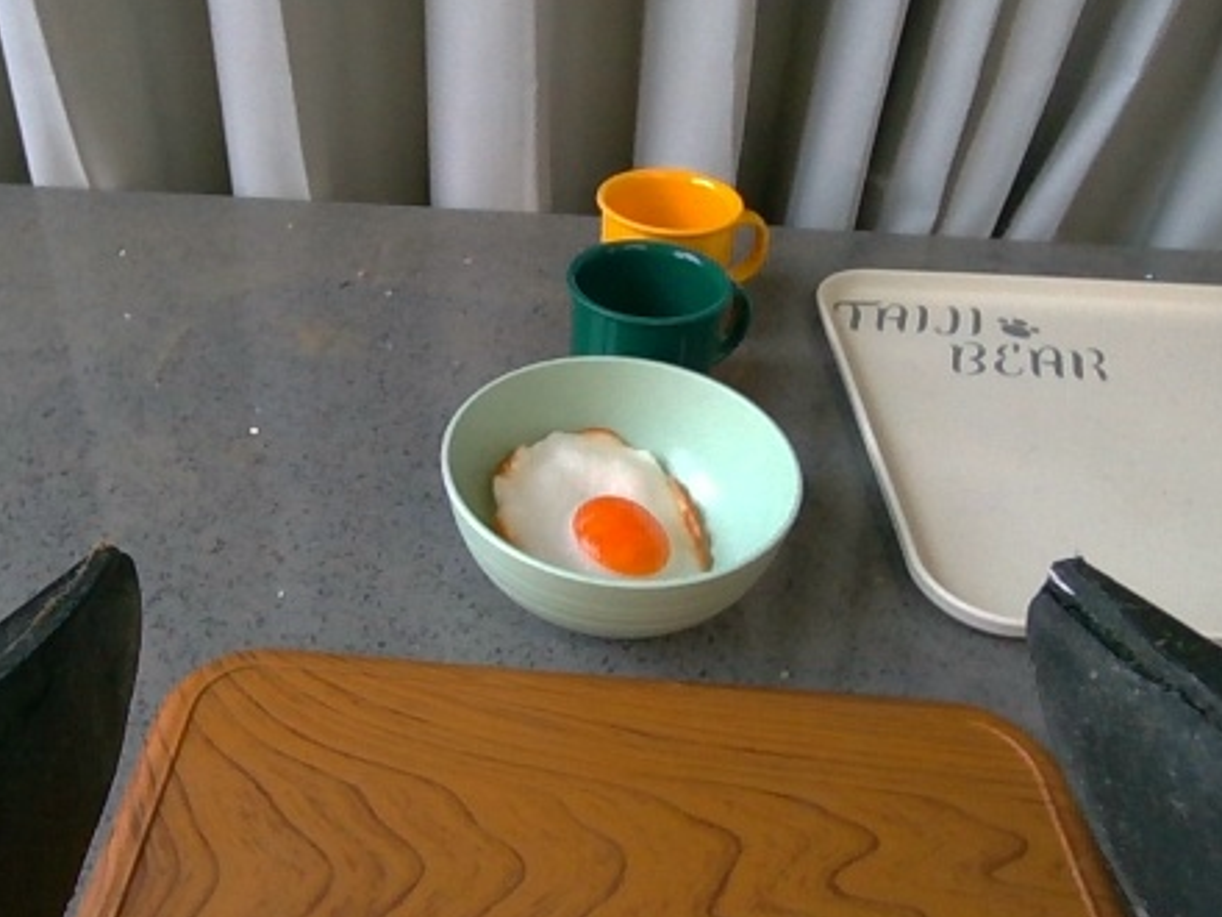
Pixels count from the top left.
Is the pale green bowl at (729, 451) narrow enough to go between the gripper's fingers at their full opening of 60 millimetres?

no

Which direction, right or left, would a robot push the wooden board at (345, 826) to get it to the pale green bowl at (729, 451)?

right

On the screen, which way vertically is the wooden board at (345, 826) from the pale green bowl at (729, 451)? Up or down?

down

